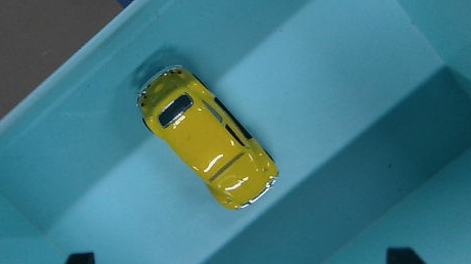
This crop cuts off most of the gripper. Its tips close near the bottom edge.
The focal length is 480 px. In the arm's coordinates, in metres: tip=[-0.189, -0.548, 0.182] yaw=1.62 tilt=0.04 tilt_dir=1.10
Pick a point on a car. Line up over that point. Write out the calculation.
Car: at (183, 114)
Spot straight below the gripper: (213, 149)
Error right in the image ~ -0.019 m
Error up in the image ~ 0.024 m
Image right, in the arm's axes = (cos(yaw), sin(yaw)) = (cos(1.62), sin(1.62)) = (-0.049, 0.999)
Image up, in the arm's axes = (-sin(yaw), cos(yaw)) = (-0.999, -0.049)
Move = error right * image right + error up * image up = -0.019 * (-0.049, 0.999) + 0.024 * (-0.999, -0.049) = (-0.023, -0.020) m
Goal = tip + move = (-0.189, -0.548) + (-0.023, -0.020) = (-0.212, -0.568) m
Length of the move = sqrt((-0.023)**2 + (-0.020)**2) = 0.030 m
Already lined up (within 0.02 m)? 0.030 >= 0.02, so no
